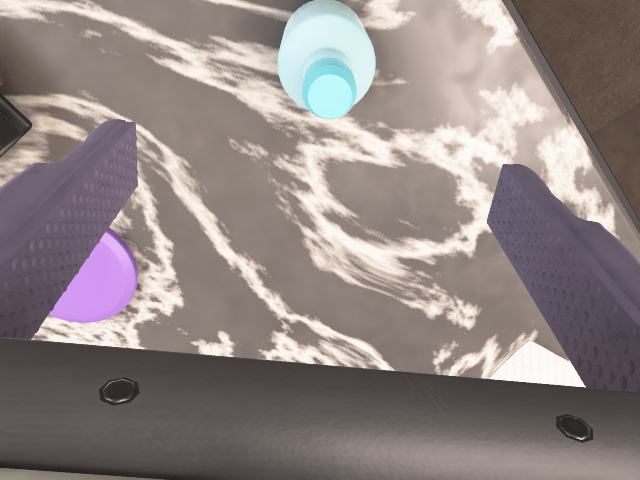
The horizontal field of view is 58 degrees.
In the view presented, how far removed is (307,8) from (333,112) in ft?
0.395

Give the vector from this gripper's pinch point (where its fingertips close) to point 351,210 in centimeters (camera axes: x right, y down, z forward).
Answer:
(2.7, -0.1, 28.2)

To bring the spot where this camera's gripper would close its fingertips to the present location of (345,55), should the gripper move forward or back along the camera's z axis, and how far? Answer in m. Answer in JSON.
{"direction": "forward", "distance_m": 0.119}

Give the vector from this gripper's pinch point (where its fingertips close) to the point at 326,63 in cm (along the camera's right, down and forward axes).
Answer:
(0.4, -6.5, 8.2)

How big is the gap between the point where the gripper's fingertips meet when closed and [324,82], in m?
0.093

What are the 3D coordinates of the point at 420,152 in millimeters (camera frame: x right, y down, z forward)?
(81, -71, 465)

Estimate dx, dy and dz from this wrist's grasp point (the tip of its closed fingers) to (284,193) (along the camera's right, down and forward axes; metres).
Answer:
(-0.029, -0.015, 0.274)

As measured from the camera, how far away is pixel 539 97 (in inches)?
17.51

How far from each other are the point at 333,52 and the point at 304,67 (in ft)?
0.061

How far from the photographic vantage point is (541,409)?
77mm

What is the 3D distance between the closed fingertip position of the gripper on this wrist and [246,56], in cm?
25.3

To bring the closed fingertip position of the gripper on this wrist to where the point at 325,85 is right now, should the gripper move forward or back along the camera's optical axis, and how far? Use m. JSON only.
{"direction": "forward", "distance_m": 0.076}

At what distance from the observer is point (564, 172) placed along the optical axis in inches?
18.70

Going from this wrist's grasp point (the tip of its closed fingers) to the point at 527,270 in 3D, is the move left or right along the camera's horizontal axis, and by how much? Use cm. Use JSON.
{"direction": "right", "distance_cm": 6.3}

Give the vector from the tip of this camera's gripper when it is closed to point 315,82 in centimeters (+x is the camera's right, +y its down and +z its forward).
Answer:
(-0.2, -5.4, 7.5)

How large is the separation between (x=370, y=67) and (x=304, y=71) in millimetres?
52

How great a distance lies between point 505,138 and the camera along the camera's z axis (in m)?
0.460

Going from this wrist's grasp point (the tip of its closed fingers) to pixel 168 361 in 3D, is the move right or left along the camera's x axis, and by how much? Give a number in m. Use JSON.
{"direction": "left", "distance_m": 0.020}

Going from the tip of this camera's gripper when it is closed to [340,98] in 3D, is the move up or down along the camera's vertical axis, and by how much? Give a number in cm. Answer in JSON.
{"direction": "up", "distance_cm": 4.7}

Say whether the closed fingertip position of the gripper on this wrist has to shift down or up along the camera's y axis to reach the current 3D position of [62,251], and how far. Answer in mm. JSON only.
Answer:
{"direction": "down", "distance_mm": 27}
